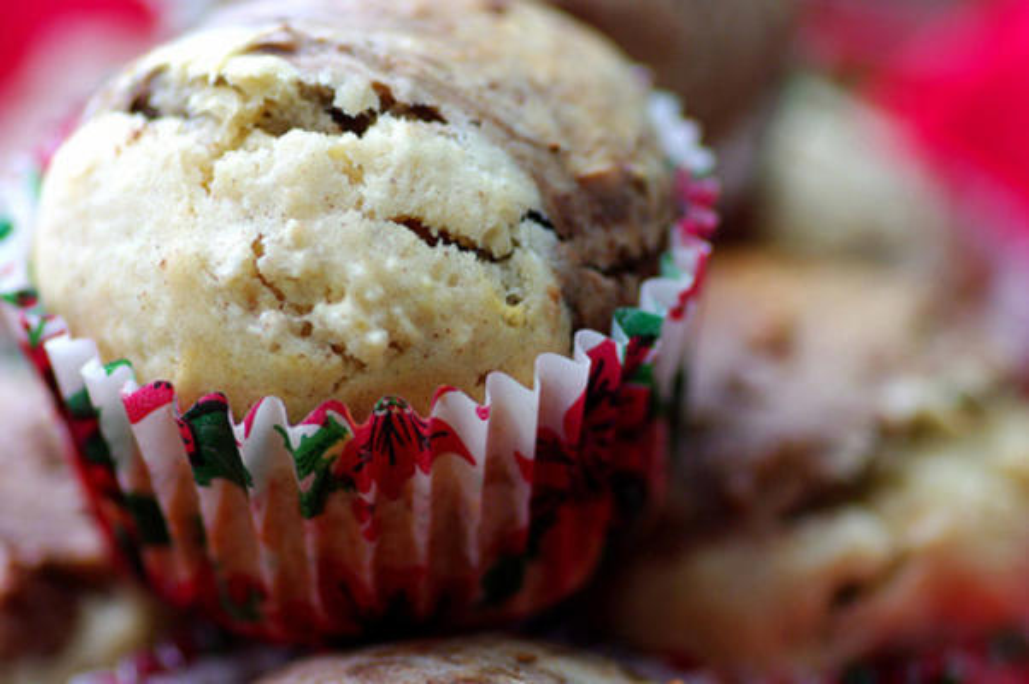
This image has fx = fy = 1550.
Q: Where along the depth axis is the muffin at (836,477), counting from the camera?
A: ~19 cm.
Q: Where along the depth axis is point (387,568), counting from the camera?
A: ~16 cm.
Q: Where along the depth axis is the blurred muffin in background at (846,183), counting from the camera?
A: ~25 cm.
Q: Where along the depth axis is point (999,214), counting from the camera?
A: ~25 cm.
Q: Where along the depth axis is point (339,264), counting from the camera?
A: ~15 cm.
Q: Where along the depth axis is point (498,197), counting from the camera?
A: ~15 cm.
